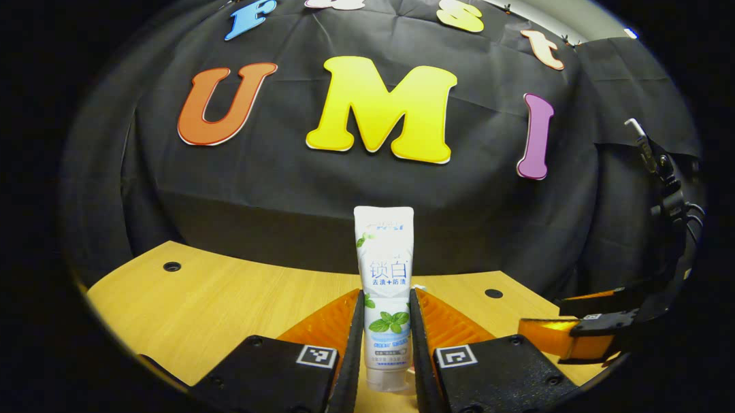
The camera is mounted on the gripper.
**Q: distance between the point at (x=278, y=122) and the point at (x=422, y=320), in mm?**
~501 mm

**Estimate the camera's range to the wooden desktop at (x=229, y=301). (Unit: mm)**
~313 mm

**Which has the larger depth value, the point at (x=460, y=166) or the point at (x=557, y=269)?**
the point at (x=557, y=269)

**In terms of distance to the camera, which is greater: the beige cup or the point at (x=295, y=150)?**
I don't see any beige cup in this image.

